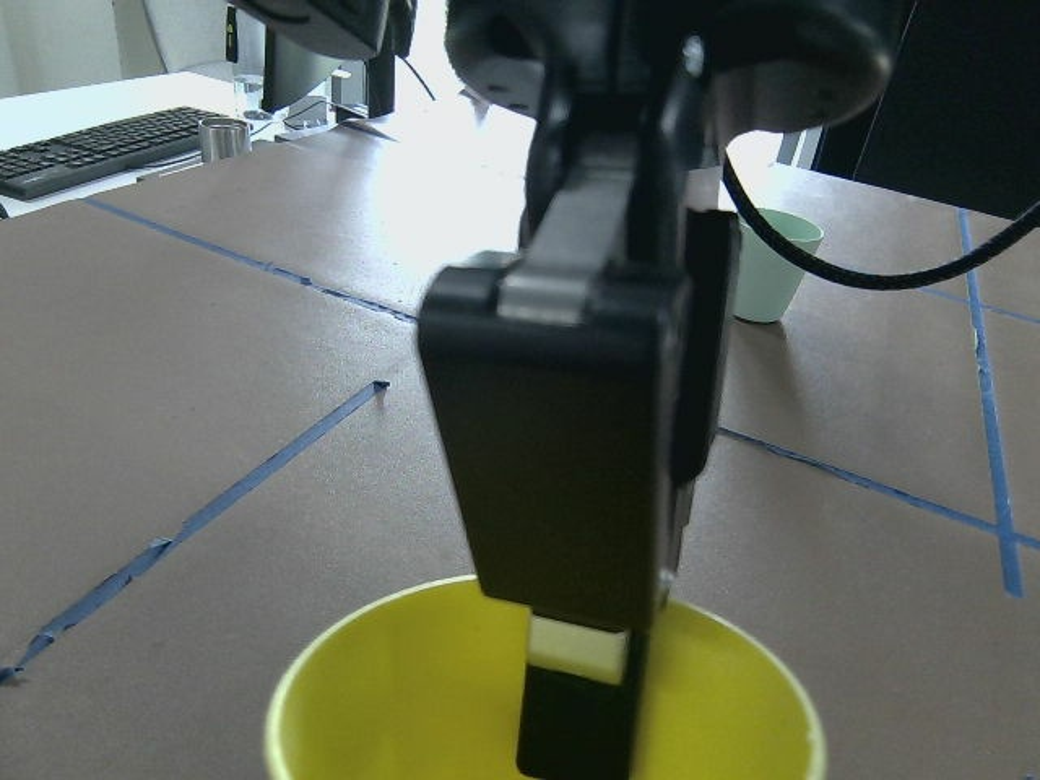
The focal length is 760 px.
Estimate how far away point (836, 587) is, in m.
0.403
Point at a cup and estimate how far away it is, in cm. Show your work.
Pixel: (221, 137)
Opposite edges: (223, 117), (226, 156)
Apparent size = sqrt((226 - 223)**2 + (156 - 117)**2) = 39 px
Physical size ~ 4.6 cm
Distance from the camera = focal length * physical size / apparent size = 760 * 4.6 / 39 = 89.6 cm
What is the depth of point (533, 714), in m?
0.138
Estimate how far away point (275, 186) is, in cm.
80.1
